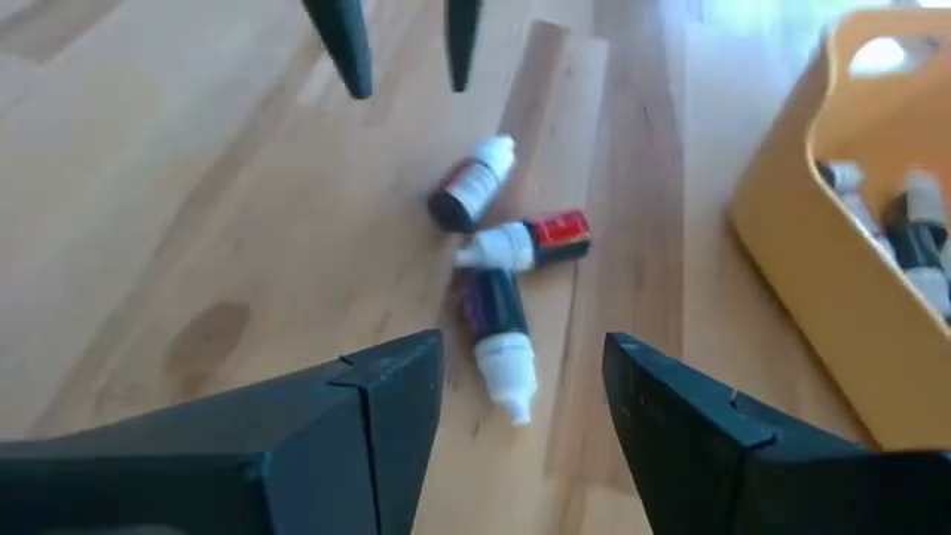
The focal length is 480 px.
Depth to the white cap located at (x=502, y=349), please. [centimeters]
Around 15 cm.

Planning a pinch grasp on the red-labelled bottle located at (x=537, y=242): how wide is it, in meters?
The red-labelled bottle located at (x=537, y=242): about 0.02 m.

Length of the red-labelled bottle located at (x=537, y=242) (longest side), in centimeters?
Around 5 cm long.

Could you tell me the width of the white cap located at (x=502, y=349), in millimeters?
My estimate is 15 mm.

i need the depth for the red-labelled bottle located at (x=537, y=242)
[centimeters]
That's 17 cm.

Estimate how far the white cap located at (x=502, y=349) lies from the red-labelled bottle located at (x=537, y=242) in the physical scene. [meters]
0.04 m or so.

